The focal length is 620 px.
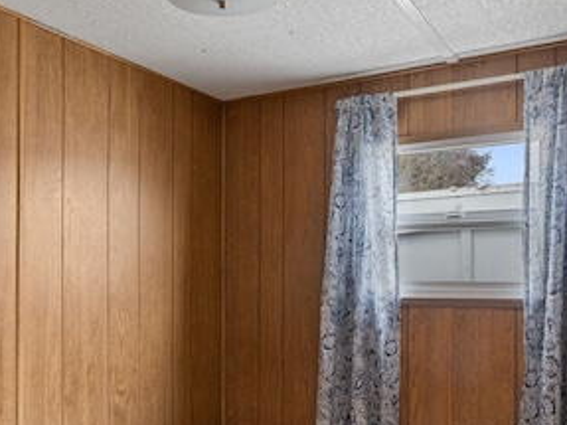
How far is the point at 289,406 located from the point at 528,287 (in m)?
1.27

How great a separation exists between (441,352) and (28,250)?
1728mm

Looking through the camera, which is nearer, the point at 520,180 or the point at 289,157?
the point at 520,180

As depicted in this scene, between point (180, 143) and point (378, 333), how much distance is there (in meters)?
1.30

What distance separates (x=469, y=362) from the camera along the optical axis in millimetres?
2570

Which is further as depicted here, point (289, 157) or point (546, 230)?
point (289, 157)

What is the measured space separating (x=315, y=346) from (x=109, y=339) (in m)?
0.97

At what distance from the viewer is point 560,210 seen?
2.38 metres

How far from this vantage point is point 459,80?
2724 millimetres

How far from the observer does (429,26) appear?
2371mm

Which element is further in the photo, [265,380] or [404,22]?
[265,380]

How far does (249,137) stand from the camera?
3.24m

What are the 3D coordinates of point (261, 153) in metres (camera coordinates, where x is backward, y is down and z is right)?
(-3.19, -0.29, -0.11)

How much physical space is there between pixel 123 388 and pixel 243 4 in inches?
64.1

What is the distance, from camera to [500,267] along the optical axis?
2620 mm

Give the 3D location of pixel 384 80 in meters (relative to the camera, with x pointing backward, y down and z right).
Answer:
(-2.91, -0.59, 0.46)

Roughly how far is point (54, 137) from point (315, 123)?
1.24 metres

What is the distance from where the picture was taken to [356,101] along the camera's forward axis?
114 inches

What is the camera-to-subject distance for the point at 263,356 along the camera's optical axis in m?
3.06

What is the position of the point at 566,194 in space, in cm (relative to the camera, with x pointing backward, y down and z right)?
(-239, -6, 107)

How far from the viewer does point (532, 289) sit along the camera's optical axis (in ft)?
7.91
